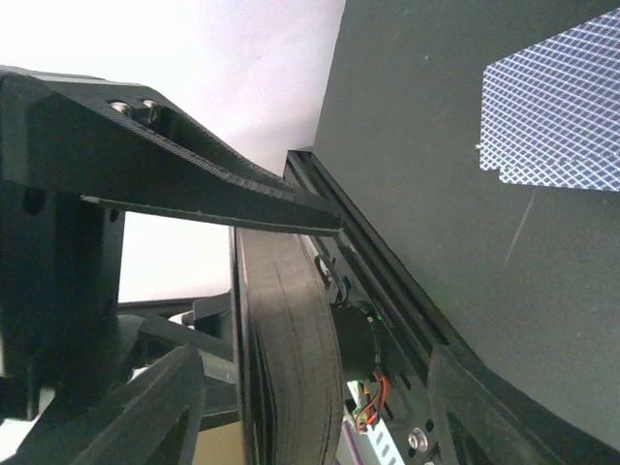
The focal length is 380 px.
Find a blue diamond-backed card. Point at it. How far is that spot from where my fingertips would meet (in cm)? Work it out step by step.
Where the fingertips would meet: pixel (317, 365), depth ≈ 9.6 cm
Blue diamond-backed card: pixel (552, 94), depth ≈ 18.7 cm
Forward = object depth - fingertip depth = 18.7 - 9.6 = 9.1 cm
Right of the fingertips ≈ 12.0 cm
Down from the fingertips ≈ -10.3 cm
Straight-line distance = sqrt(forward^2 + right^2 + down^2) = sqrt(9.1^2 + 12.0^2 + (-10.3)^2) = 18.2 cm
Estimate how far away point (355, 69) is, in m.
0.373
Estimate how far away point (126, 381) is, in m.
0.131
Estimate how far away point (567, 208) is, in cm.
18.2
